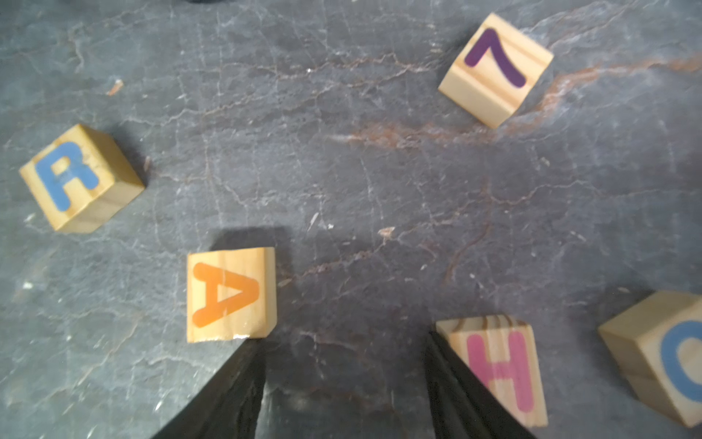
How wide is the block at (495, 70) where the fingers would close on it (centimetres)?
3.0
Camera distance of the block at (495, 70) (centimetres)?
9.8
